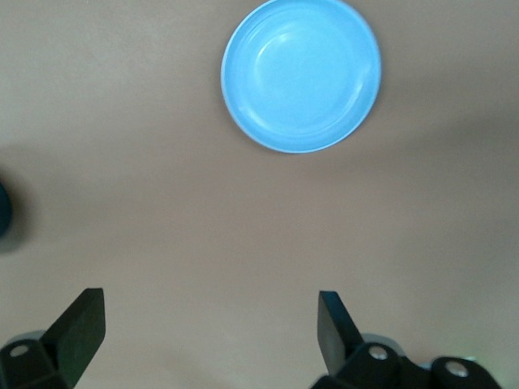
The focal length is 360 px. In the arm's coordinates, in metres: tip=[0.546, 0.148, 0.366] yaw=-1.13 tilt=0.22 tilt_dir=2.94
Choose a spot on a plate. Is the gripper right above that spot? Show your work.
Plate: at (302, 66)
Going straight down, the gripper lands at: (262, 134)
Error right in the picture ≈ 0.052 m
Error up in the picture ≈ 0.089 m
Picture right, in the arm's axes = (cos(yaw), sin(yaw)) = (cos(-1.13), sin(-1.13)) = (0.427, -0.904)
Picture up, in the arm's axes = (-sin(yaw), cos(yaw)) = (0.904, 0.427)
Move = error right × picture right + error up × picture up = 0.052 × (0.427, -0.904) + 0.089 × (0.904, 0.427) = (0.103, -0.009) m
Goal = tip + move = (0.546, 0.148) + (0.103, -0.009) = (0.649, 0.139) m
Length of the move = √(0.103² + (-0.009)²) = 0.103 m
Lined up (within 0.02 m)? 0.103 ≥ 0.02, so no
